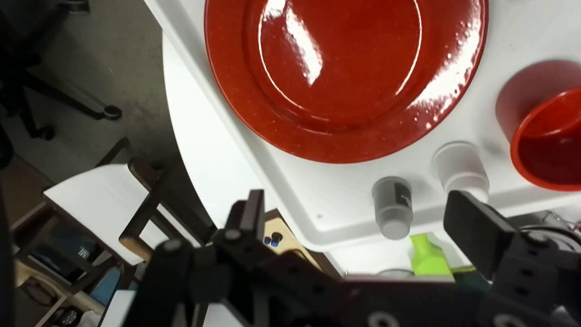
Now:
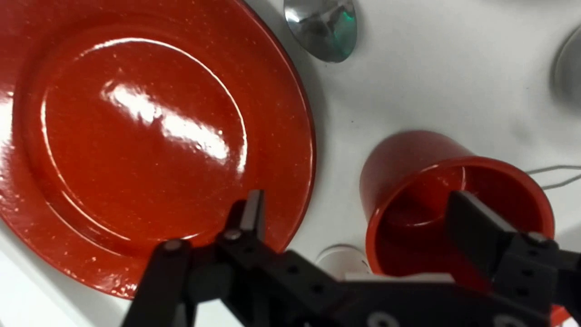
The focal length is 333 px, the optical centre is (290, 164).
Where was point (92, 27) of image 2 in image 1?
out of view
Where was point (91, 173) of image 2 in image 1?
[285, 56]
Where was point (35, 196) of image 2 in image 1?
[242, 68]
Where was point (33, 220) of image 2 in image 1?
[237, 86]
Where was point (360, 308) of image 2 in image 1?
on the gripper
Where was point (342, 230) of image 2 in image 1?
[468, 131]
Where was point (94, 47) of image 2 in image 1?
out of view
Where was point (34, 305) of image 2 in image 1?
[210, 150]
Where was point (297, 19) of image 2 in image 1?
out of view
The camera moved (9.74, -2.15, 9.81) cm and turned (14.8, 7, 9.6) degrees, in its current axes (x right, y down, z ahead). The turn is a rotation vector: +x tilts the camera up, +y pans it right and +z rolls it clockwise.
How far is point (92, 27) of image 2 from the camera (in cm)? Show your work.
Same point in image 1: out of view, so can't triangulate
Depth ~ 22.4 cm
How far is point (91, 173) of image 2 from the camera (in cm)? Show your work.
Same point in image 1: (285, 56)
Lens distortion: small
Corrected for the turn = (285, 56) rotated by (-14.8, -7, -9.6) degrees = (235, 150)
Parallax in x = 235 - 91 = 144 px
Pixels from centre = 235 - 290 = -55 px
Depth = (focal length * move right - pixels from centre * move ahead) / parallax = (333 * 9.74 - (-55) * 9.81) / 144 = (3243.42 - (-539.55)) / 144 = 3782.97 / 144 = 26.3 cm
